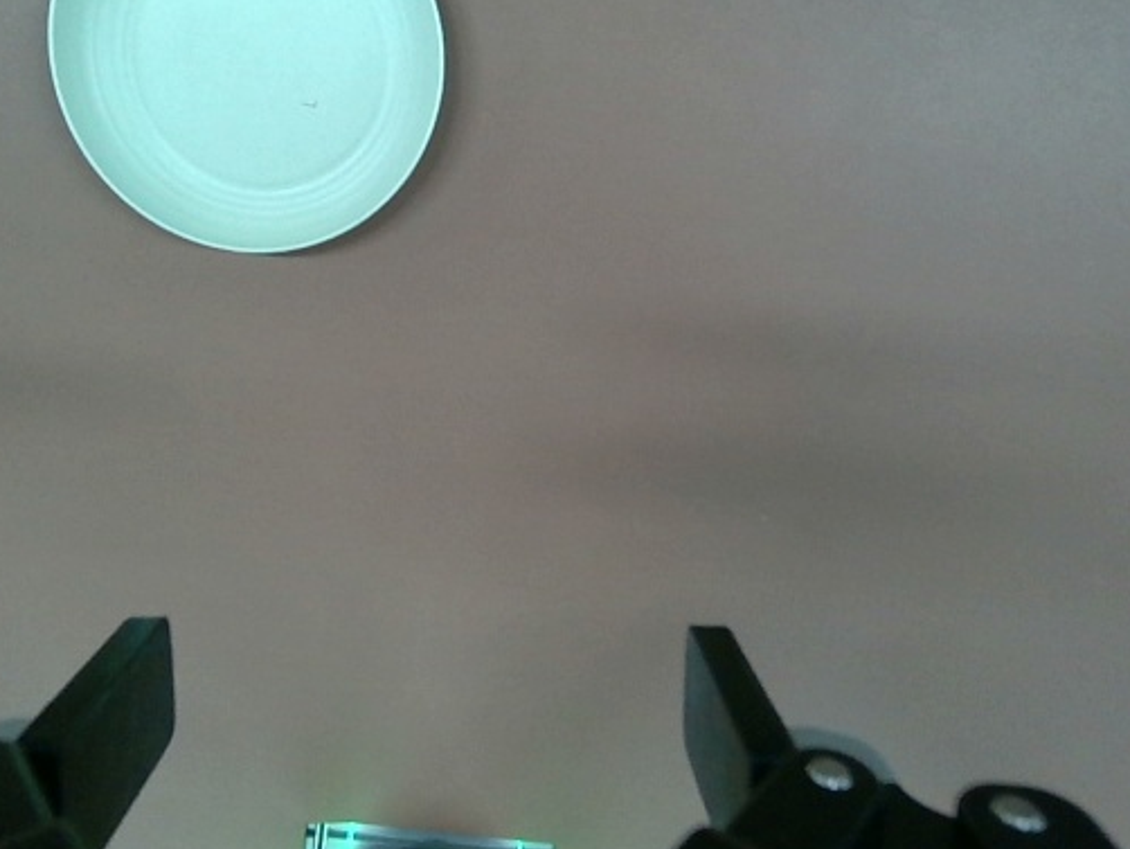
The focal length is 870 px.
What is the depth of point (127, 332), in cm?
56.4
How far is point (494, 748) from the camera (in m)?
0.645
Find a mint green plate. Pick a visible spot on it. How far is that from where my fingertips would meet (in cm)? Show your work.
Where the fingertips would meet: pixel (436, 640), depth ≈ 16.4 cm
Mint green plate: pixel (246, 32), depth ≈ 51.6 cm
Ahead = object depth - fingertip depth = 51.6 - 16.4 = 35.2 cm
Right of the fingertips ≈ -13.6 cm
Down from the fingertips ≈ -23.2 cm
Straight-line distance = √(ahead² + right² + down²) = √(35.2² + (-13.6)² + (-23.2)²) = 44.3 cm
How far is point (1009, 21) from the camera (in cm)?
52.4
